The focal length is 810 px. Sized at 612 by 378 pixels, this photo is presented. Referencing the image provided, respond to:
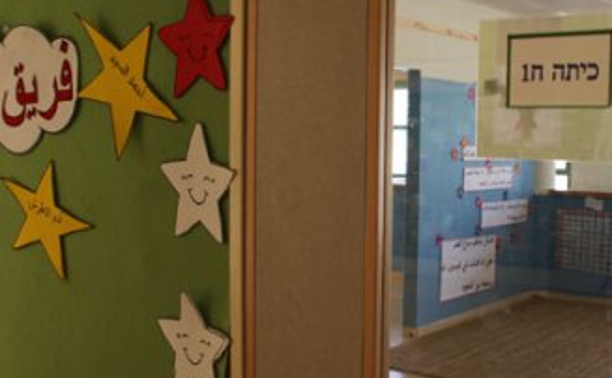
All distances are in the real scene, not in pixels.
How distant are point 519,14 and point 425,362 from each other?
2.45 feet

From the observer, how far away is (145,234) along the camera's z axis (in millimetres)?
1867

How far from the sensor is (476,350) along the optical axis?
1945 mm

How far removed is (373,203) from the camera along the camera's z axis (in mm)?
1472

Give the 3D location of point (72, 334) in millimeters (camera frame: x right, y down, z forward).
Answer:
(-585, 364, 2079)

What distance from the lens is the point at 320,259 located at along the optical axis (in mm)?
1549

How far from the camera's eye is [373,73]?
1458mm

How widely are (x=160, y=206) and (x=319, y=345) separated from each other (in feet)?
1.68

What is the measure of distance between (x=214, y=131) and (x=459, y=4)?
0.59 m

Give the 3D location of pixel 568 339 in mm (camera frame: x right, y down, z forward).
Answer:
(566, 325, 1719)

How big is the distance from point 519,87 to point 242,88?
569 millimetres

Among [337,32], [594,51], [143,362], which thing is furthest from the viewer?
[143,362]

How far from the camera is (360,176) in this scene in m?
1.48

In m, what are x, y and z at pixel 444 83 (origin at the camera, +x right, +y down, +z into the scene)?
(0.24, -0.19, 1.41)

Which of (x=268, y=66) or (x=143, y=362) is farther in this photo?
(x=143, y=362)

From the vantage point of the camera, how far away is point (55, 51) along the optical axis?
2.04m

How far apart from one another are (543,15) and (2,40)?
1.48 meters

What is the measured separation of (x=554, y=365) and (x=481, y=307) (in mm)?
705

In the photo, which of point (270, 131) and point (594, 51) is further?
point (270, 131)

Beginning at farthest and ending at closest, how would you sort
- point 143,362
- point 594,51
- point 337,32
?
1. point 143,362
2. point 337,32
3. point 594,51

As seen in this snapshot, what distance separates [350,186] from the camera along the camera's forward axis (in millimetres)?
1497

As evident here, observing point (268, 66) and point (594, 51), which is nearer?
point (594, 51)

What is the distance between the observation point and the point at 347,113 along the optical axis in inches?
58.8
